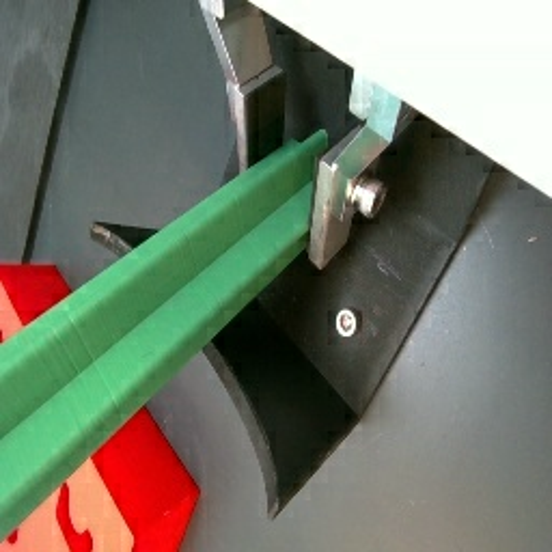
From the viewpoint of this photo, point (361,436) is 161 millimetres away.
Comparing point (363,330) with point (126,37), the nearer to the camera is point (363,330).
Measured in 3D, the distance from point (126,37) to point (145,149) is 74 millimetres.
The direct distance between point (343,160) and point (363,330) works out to 64 millimetres.
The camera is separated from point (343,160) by 113 millimetres.
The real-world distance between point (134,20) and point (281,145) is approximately 179 millimetres.
